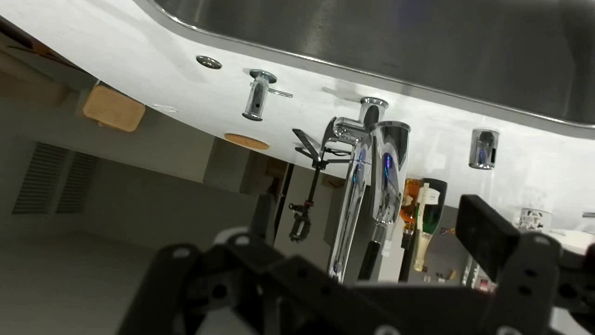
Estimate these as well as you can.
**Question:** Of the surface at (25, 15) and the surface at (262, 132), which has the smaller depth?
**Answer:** the surface at (25, 15)

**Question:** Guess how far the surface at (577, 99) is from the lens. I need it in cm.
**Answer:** 55.4 cm

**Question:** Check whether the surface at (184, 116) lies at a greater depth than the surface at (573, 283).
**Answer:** yes

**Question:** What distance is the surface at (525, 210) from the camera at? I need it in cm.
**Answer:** 141.8 cm

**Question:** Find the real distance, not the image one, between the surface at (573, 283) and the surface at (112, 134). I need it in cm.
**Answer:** 606.7 cm

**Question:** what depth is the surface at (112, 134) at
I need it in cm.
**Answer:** 534.0 cm

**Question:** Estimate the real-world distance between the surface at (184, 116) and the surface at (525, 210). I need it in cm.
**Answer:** 141.8 cm

